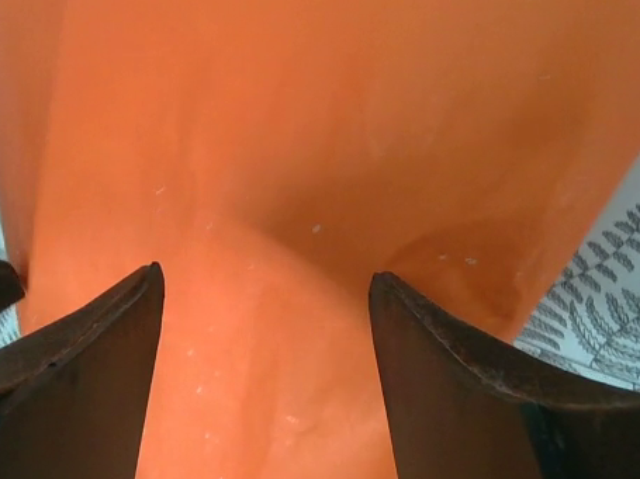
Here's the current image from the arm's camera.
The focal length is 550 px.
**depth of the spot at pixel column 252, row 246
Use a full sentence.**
In this image, the depth of the spot at pixel column 252, row 246 is roughly 20.0 centimetres.

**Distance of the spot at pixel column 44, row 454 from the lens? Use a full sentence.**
The estimated depth of the spot at pixel column 44, row 454 from the camera is 7.2 centimetres.

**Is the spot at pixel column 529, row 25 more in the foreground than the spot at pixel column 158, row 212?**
Yes

